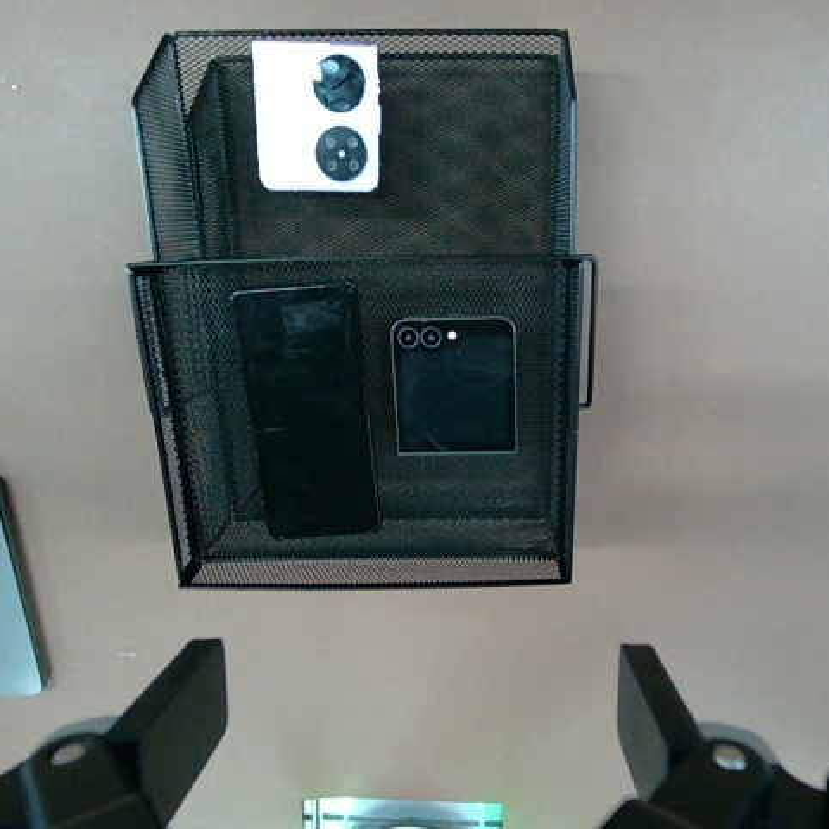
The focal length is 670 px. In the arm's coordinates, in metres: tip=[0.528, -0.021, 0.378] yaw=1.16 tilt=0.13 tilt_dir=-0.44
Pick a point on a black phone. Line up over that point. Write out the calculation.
Black phone: at (297, 332)
Spot straight below the gripper: (451, 420)
Gap right in the image: about -0.087 m
Gap up in the image: about 0.054 m
Image right, in the arm's axes = (cos(yaw), sin(yaw)) = (cos(1.16), sin(1.16)) = (0.399, 0.917)
Image up, in the arm's axes = (-sin(yaw), cos(yaw)) = (-0.917, 0.399)
Move = gap right * image right + gap up * image up = -0.087 * (0.399, 0.917) + 0.054 * (-0.917, 0.399) = (-0.084, -0.058) m
Target = tip + move = (0.528, -0.021) + (-0.084, -0.058) = (0.444, -0.079) m
Length of the move = sqrt((-0.084)^2 + (-0.058)^2) = 0.102 m
Already lined up (within 0.02 m)? 0.102 >= 0.02, so no
